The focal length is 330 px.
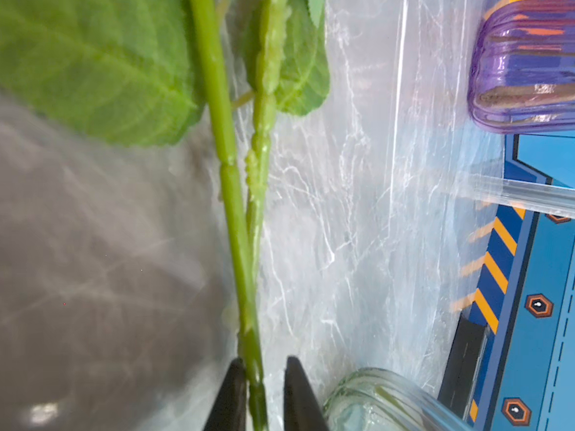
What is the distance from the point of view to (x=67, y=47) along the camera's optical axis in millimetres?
52

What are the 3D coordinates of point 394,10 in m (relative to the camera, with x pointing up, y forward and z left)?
(0.090, 0.151, -0.050)

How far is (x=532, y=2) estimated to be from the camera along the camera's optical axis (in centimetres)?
26.8

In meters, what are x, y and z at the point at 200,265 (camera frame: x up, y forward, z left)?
(-0.013, 0.090, 0.024)

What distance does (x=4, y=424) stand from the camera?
0.061 m

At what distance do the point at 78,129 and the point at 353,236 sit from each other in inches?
5.26

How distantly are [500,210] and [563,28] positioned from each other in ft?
2.104

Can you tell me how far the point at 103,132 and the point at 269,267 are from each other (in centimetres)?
7.1

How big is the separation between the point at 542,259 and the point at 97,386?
88.8 centimetres

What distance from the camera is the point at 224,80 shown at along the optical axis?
0.070 meters

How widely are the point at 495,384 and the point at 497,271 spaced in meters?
0.214

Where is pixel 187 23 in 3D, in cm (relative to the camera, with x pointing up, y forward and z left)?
(3.8, 6.6, 2.1)

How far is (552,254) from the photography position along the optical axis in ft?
2.433

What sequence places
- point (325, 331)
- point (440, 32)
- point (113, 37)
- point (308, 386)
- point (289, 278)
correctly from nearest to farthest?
point (113, 37) → point (308, 386) → point (289, 278) → point (325, 331) → point (440, 32)

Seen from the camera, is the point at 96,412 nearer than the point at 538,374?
Yes

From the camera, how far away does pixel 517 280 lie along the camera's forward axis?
752 millimetres

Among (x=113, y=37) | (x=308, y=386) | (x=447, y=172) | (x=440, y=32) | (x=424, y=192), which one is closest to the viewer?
(x=113, y=37)

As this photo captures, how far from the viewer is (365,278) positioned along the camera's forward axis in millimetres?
195

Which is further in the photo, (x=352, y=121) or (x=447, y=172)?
(x=447, y=172)

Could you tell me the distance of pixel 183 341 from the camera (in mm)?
92

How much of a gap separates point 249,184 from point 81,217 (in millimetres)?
39

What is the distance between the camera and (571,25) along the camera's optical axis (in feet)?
0.820

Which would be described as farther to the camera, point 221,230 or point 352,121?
point 352,121
